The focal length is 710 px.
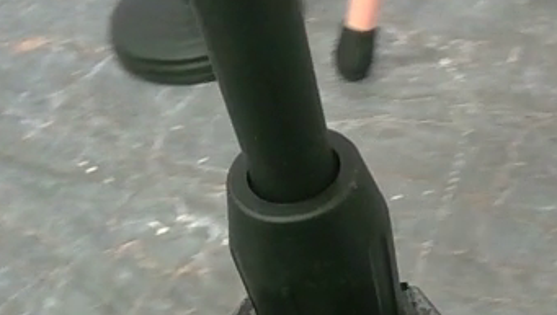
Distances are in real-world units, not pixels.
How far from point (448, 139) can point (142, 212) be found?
138mm

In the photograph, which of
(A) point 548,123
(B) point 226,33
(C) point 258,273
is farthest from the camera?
(A) point 548,123

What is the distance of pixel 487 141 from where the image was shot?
302 millimetres

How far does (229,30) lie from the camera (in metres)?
0.076

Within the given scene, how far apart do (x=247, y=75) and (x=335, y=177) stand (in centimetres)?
2.2

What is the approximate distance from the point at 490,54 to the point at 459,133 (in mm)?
58

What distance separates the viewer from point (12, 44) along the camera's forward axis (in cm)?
44.5

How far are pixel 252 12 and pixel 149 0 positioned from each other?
0.354 m

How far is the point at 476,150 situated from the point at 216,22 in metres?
0.242

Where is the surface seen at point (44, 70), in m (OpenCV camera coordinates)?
(-0.130, -0.047, 0.416)

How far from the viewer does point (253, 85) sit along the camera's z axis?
0.081m

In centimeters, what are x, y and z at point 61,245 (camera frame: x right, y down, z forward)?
(-9.3, 3.9, 31.2)

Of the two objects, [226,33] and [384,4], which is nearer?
[226,33]

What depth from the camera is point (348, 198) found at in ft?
0.305

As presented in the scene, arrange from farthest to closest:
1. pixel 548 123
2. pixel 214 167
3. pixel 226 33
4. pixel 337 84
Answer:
pixel 337 84
pixel 214 167
pixel 548 123
pixel 226 33

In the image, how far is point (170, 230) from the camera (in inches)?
11.98

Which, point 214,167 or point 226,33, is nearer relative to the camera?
point 226,33

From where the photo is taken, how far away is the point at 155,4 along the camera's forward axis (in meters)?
0.409

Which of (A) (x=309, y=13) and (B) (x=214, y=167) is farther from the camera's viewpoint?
(A) (x=309, y=13)

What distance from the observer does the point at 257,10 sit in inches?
2.94

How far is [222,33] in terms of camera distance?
76 mm

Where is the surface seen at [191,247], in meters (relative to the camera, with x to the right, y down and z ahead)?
(-0.035, 0.038, 0.295)

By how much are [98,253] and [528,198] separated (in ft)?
0.589
